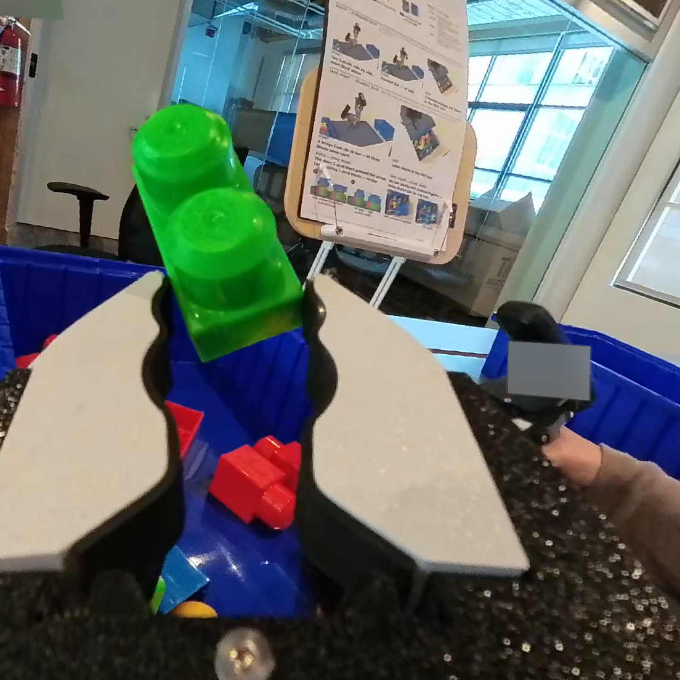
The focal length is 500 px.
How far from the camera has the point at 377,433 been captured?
0.084m

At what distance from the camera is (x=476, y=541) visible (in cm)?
7.1

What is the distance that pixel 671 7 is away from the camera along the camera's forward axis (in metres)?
4.066

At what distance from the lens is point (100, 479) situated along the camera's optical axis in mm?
67

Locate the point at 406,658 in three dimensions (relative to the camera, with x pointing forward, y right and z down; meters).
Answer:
(0.054, 0.006, 0.032)

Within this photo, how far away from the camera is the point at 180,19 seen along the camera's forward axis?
3.363 meters

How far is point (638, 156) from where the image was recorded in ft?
14.724

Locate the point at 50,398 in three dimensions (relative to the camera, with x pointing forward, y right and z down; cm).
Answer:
(7.8, -5.1, 1.0)

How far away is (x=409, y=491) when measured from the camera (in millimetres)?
76

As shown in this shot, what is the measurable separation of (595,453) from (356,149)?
46.9 cm

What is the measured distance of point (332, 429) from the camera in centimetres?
8.3

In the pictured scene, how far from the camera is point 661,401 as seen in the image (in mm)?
665

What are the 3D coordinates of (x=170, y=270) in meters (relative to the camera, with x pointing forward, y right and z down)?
(0.118, -0.043, -0.018)
